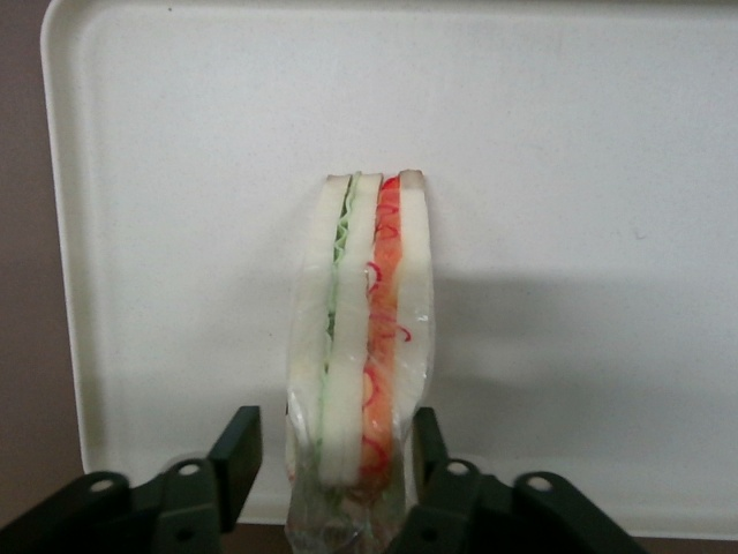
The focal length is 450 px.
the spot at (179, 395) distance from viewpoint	9.3 in.
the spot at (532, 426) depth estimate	9.3 in.
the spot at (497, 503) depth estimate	4.2 in.
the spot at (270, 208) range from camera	8.6 in.
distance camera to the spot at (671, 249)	8.6 in.
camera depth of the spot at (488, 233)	8.6 in.
